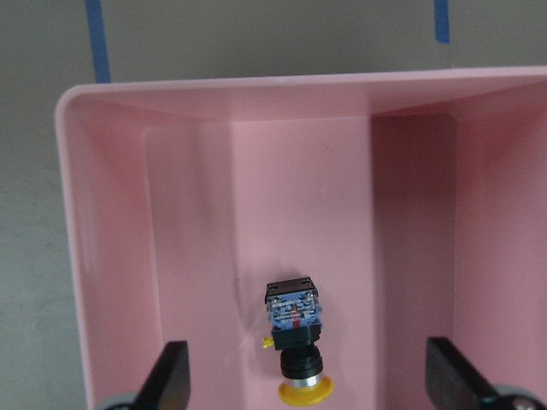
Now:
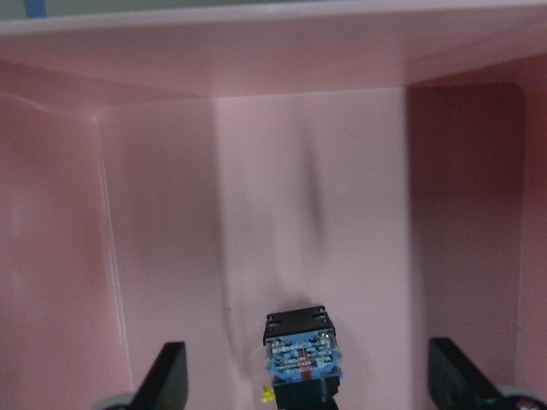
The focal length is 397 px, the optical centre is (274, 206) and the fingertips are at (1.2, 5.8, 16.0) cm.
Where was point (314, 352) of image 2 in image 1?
[302, 307]
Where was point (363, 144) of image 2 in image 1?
[339, 157]
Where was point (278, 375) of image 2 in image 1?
[275, 324]
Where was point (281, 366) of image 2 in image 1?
[278, 317]
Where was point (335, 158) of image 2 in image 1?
[318, 166]
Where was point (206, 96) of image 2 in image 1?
[225, 120]
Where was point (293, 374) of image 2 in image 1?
[287, 323]
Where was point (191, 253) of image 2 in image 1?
[211, 237]
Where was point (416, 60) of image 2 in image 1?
[377, 101]
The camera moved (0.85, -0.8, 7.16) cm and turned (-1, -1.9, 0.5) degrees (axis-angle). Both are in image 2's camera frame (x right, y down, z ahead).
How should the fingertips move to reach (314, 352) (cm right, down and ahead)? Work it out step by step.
Same point in image 1: (302, 307)
Lens distortion: small
Corrected for the turn = (302, 307) rotated by (1, 1.9, -0.5) degrees = (316, 300)
Parallax in y = 300 - 352 = -52 px
Pixels from centre = 300 - 206 = 94 px
Depth = (focal length · move down - pixels from centre · move ahead) / parallax = (397 · (-0.8) - 94 · 7.16) / (-52) = (-317.6 - 673.04) / (-52) = -990.64 / (-52) = 19.1 cm
Right of the camera = (x - centre x) · depth / focal length = (314 - 274) · 19.1 / 397 = 1.9 cm
Down from the camera = (y - centre y) · depth / focal length = (352 - 206) · 19.1 / 397 = 7.0 cm
Offset = (right, down, depth) - fingertips = (1.9, 7.0, 19.1) - (1.2, 5.8, 16.0) = (0.7, 1.2, 3.1) cm
Would closing now pinch that exact spot? no
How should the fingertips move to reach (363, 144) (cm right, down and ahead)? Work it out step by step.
Same point in image 1: (339, 157)
Lens distortion: small
Corrected for the turn = (339, 157) rotated by (1, 1.9, -0.5) degrees = (352, 149)
Parallax in x = 352 - 363 = -11 px
Pixels from centre = 352 - 274 = 78 px
Depth = (focal length · move right - pixels from centre · move ahead) / parallax = (397 · 0.85 - 78 · 7.16) / (-11) = (337.45 - 558.48) / (-11) = -221.03 / (-11) = 20.1 cm
Right of the camera = (x - centre x) · depth / focal length = (363 - 274) · 20.1 / 397 = 4.5 cm
Down from the camera = (y - centre y) · depth / focal length = (144 - 206) · 20.1 / 397 = -3.1 cm
Offset = (right, down, depth) - fingertips = (4.5, -3.1, 20.1) - (1.2, 5.8, 16.0) = (3.3, -8.9, 4.1) cm
Would closing now pinch that exact spot? no
